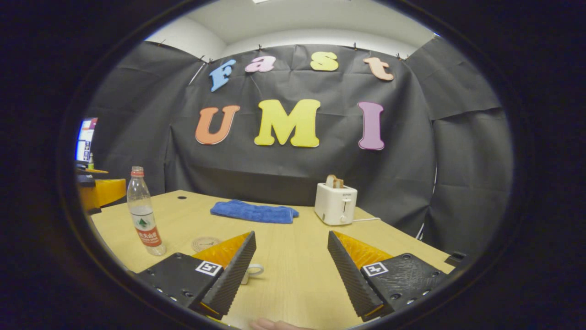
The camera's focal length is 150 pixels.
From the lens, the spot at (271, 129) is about 81 cm away.
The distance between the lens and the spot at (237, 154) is 83 cm.
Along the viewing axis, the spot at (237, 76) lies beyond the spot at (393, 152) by 14 cm.
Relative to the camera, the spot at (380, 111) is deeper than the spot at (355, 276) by 60 cm.
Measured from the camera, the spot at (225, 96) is 83 cm away.
